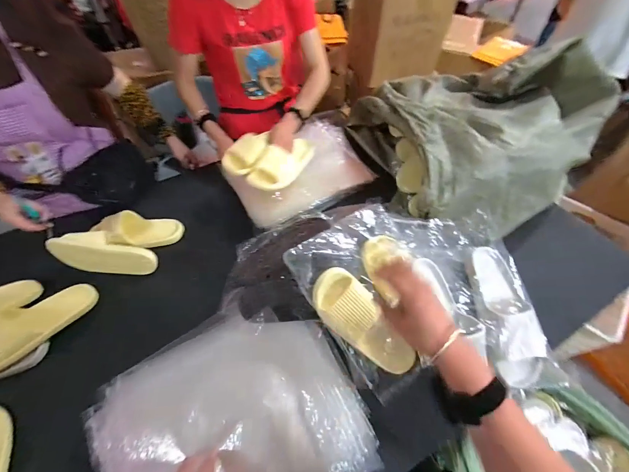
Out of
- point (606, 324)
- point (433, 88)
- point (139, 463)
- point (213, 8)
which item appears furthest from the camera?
point (606, 324)

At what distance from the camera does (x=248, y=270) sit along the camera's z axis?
64.1 cm

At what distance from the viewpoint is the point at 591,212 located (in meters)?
1.368

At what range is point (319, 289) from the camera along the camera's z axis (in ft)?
1.922

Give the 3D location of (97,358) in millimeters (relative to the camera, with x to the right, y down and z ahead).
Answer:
(-507, 287, 671)

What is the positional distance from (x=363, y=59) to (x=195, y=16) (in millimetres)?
1225

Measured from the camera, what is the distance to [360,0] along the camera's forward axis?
5.047ft

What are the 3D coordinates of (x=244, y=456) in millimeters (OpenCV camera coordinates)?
(-129, 403, 526)

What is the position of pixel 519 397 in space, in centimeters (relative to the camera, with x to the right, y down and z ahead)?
(71.0, 56.2, 99.7)

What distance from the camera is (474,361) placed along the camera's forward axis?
0.355 metres

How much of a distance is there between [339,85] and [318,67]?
5.164 ft

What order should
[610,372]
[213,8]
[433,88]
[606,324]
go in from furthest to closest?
[610,372]
[606,324]
[433,88]
[213,8]

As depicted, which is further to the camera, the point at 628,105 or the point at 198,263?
the point at 628,105

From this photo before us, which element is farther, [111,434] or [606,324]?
[606,324]

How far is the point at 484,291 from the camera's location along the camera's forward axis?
1.900ft

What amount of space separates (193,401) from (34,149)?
742mm

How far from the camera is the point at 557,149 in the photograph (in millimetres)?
658

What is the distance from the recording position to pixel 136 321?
0.707m

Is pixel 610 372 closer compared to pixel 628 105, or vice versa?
pixel 610 372

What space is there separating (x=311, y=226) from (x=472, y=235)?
1.217 ft

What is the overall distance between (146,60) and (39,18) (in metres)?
1.241

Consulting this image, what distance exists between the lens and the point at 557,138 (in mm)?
656

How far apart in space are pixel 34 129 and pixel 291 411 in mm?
886
